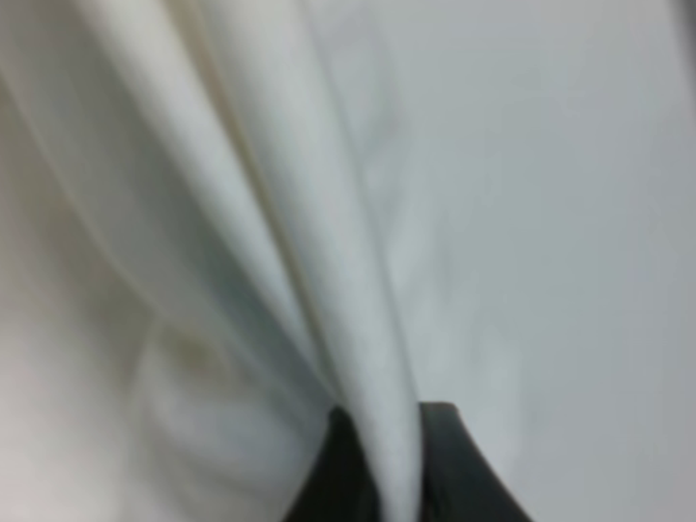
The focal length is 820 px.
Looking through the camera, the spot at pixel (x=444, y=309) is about 0.301 meters away.
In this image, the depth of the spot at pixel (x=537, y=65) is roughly 0.310 meters.
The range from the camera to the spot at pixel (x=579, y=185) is 0.324 meters.
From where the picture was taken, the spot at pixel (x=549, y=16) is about 0.310 meters away.
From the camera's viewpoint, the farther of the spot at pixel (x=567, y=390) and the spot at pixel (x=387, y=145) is the spot at pixel (x=567, y=390).
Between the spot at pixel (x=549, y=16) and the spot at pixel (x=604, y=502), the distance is 0.201 meters.
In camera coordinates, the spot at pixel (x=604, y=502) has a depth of 0.349 meters.
